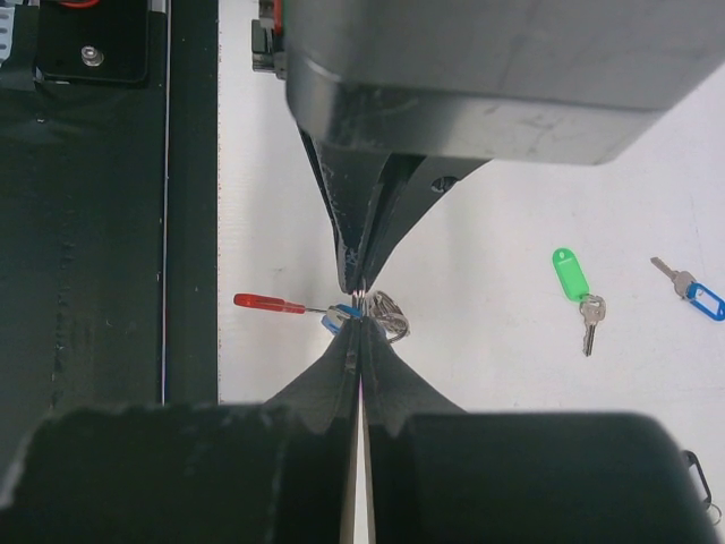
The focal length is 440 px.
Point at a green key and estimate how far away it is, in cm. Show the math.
Location: (574, 286)
Opposite edges: (559, 248), (581, 300)
Span in the image = sqrt((581 - 559)^2 + (300 - 248)^2) = 56 px
Actual span ≈ 4.8 cm
Distance = focal length * actual span / span in the image = 440 * 4.8 / 56 = 37.7 cm
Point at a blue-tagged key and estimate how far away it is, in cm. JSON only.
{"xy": [700, 297], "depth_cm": 40.7}
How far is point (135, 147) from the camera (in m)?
0.311
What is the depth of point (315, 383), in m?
0.091
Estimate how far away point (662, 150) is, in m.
0.432
